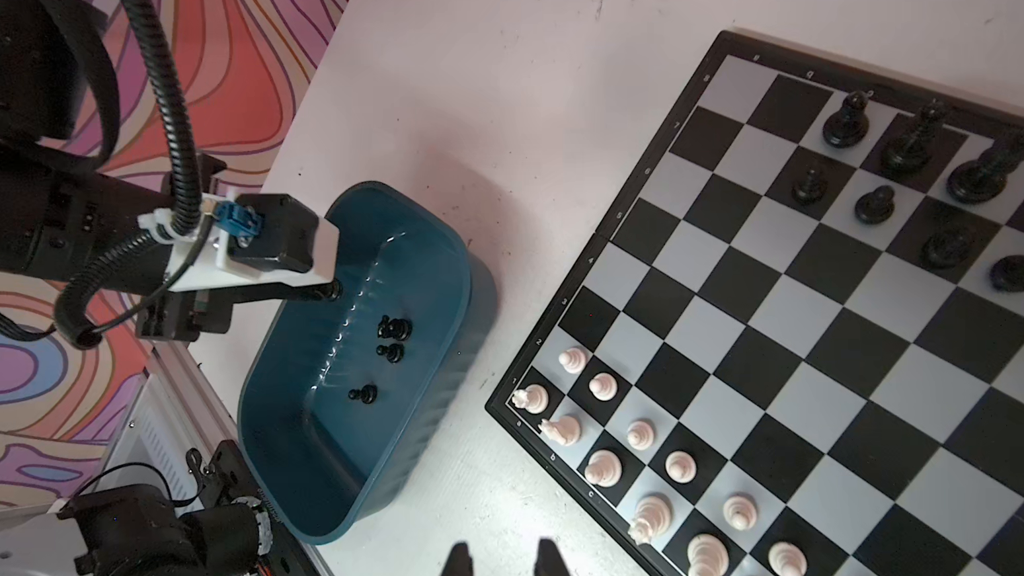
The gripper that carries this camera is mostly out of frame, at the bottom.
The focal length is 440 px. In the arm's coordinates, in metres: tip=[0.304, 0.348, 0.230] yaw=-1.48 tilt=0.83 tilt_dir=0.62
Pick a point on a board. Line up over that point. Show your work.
Board: at (802, 112)
Spot straight below the gripper: (654, 470)
Offset right in the image ≈ 0.098 m
Offset up in the image ≈ 0.190 m
Image right, in the arm's axes = (cos(yaw), sin(yaw)) = (cos(-1.48), sin(-1.48)) = (0.091, -0.996)
Image up, in the arm's axes = (-sin(yaw), cos(yaw)) = (0.996, 0.091)
Move = offset right × image right + offset up × image up = 0.098 × (0.091, -0.996) + 0.190 × (0.996, 0.091) = (0.198, -0.080) m
Goal = tip + move = (0.304, 0.348) + (0.198, -0.080) = (0.502, 0.268) m
Length of the move = √(0.198² + (-0.080)²) = 0.214 m
Lined up to begin with (within 0.02 m)? 0.214 ≥ 0.02, so no
